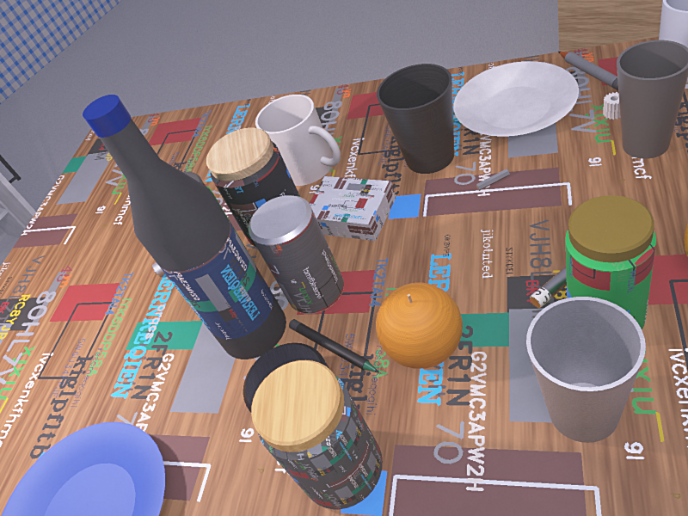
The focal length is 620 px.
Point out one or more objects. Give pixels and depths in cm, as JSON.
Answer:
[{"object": "jar", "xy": [611, 253], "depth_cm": 45.7}, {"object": "cup", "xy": [585, 359], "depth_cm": 50.7}, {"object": "battery", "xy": [549, 289], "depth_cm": 58.9}, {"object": "bottle", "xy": [191, 238], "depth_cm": 52.3}]

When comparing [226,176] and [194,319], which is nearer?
[226,176]

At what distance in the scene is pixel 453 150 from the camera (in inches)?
29.97

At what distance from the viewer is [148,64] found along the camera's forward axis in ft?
8.889

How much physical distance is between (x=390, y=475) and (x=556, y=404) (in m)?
0.158

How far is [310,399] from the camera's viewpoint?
0.449m

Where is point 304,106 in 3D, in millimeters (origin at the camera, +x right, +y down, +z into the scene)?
(-51, -199, 805)

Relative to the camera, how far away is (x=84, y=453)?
0.621 m

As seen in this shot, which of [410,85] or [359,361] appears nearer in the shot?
[359,361]

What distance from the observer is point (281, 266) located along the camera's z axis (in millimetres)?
607

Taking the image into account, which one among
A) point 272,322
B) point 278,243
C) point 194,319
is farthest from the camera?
point 194,319

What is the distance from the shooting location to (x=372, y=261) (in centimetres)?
69.5

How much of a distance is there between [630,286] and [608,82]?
387mm

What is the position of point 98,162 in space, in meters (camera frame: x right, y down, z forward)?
(-0.401, -0.157, 1.005)

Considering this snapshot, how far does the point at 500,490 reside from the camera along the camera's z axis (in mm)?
495

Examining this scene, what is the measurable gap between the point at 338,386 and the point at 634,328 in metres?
0.216

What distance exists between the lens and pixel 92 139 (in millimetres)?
1059

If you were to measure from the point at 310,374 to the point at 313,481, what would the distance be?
84mm
